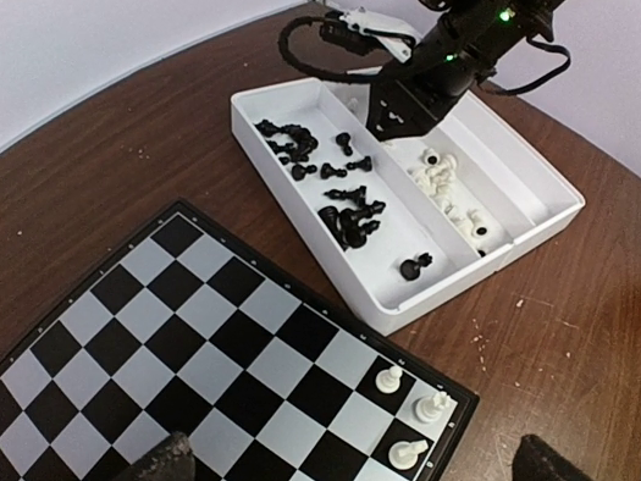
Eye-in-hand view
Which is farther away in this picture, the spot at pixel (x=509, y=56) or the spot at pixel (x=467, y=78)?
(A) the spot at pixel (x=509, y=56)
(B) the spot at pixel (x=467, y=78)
(A) the spot at pixel (x=509, y=56)
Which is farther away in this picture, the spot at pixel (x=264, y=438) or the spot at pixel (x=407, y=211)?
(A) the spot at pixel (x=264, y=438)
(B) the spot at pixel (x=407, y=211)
(B) the spot at pixel (x=407, y=211)
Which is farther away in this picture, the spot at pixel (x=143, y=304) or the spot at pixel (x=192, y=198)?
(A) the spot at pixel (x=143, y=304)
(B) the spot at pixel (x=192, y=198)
(B) the spot at pixel (x=192, y=198)
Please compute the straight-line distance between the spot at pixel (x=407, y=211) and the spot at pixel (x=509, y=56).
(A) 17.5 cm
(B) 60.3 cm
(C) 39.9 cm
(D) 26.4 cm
(C) 39.9 cm
